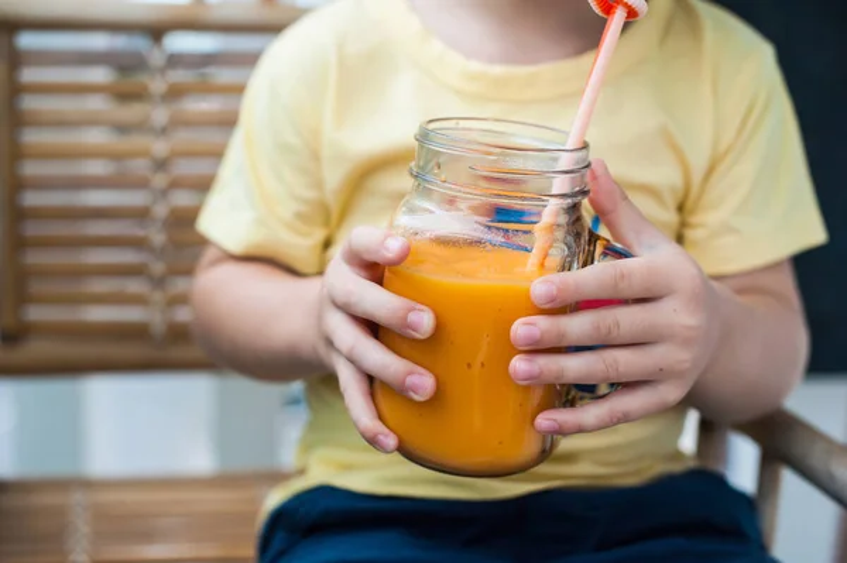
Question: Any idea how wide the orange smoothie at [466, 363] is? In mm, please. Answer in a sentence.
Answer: Side to side, the width of the orange smoothie at [466, 363] is about 65 mm.

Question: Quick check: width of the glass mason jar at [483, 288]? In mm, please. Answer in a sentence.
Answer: From the image, the width of the glass mason jar at [483, 288] is estimated at 81 mm.

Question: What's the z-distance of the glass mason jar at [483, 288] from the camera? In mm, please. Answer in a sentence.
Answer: In this image, the depth of the glass mason jar at [483, 288] is roughly 577 mm.

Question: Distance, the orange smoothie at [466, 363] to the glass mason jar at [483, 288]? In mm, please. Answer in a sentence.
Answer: From the orange smoothie at [466, 363] to the glass mason jar at [483, 288] it is 30 mm.

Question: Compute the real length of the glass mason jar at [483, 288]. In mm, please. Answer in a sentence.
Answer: The span of the glass mason jar at [483, 288] along its longest direction is 132 mm.

